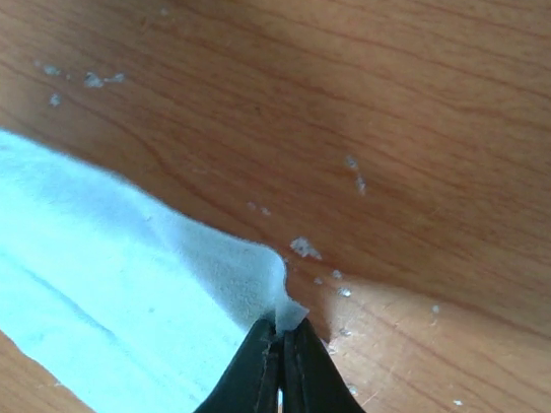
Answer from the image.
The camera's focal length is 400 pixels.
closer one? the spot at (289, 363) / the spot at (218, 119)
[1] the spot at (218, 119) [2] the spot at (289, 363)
2
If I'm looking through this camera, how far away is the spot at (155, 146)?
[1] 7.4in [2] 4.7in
2
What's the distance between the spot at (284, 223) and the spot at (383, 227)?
1.1in.
